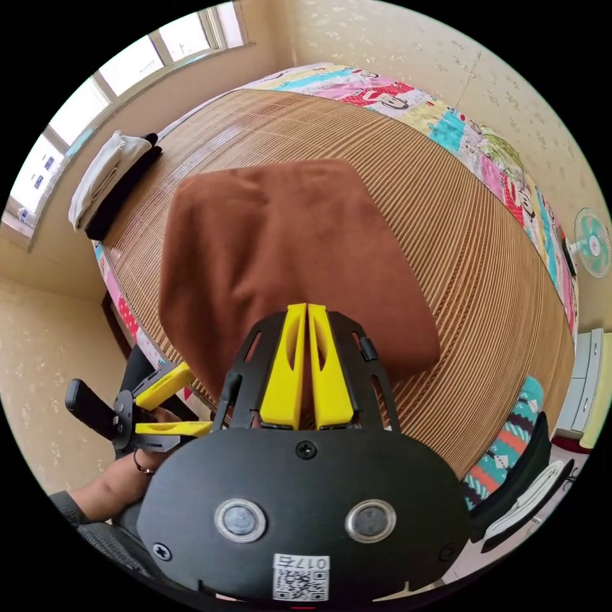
ok so pixel <254, 186> and pixel <147, 301>, which one is further away from the camera in this shot
Pixel <147, 301>.

Pixel <446, 273> is how far from the camera?
25.0 centimeters.

Which object lies further away from the lens, pixel <420, 405> or pixel <252, 301>?
Pixel <420, 405>.

How far is pixel <386, 297> to pixel <446, 273>?
17.0 centimeters.

Please verify whether the lens is less than 47 centimeters from pixel <359, 317>.
Yes.

Need depth of pixel <386, 297> from the camera.
19.9 centimeters.

Say how far pixel <420, 405> is from pixel <147, 301>.
51.1 centimeters.

What is the true 3D distance from pixel <252, 301> to pixel <254, 186>?
16.4 centimeters.

